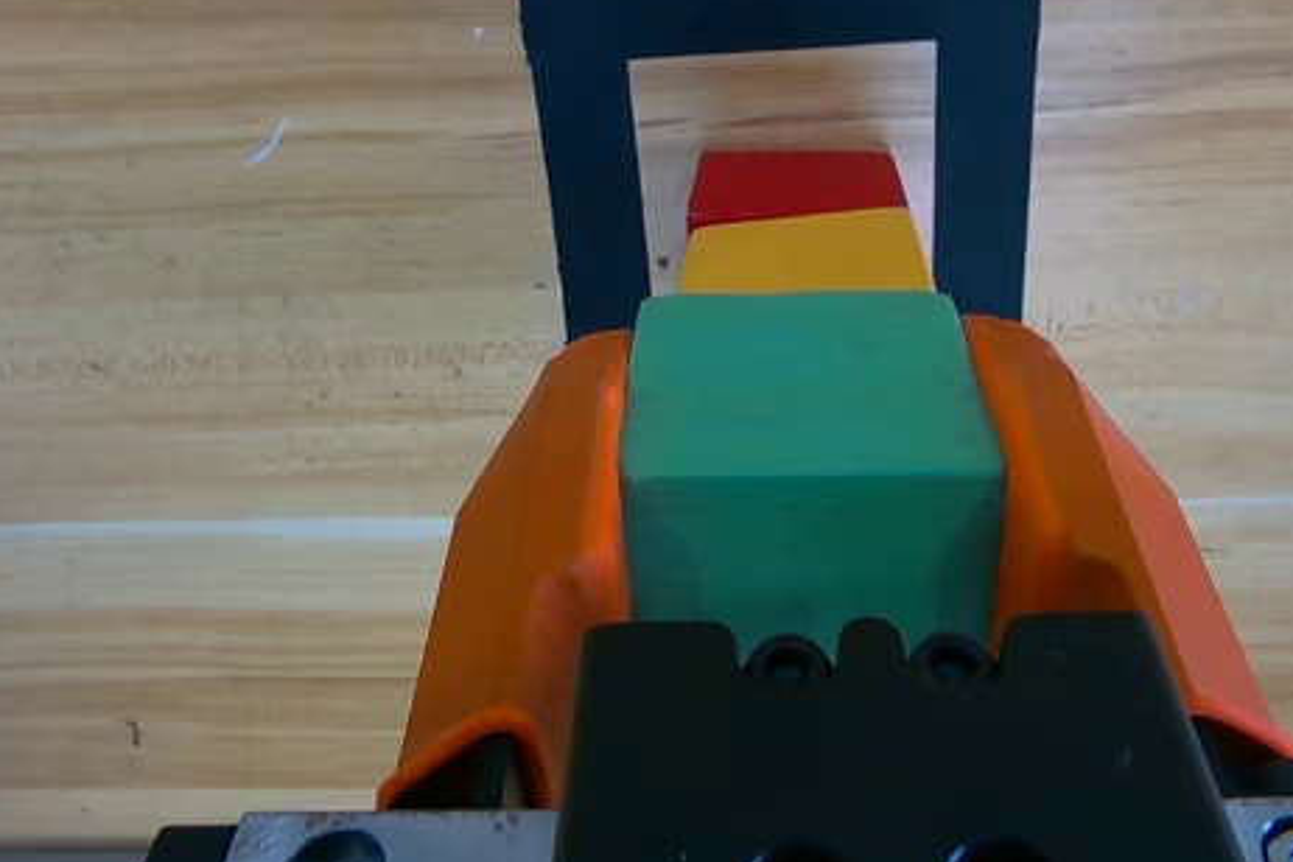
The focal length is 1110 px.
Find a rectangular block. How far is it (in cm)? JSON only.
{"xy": [807, 457], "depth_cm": 11.5}
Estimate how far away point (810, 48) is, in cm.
22.1
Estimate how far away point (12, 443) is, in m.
0.269
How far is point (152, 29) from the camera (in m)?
0.226
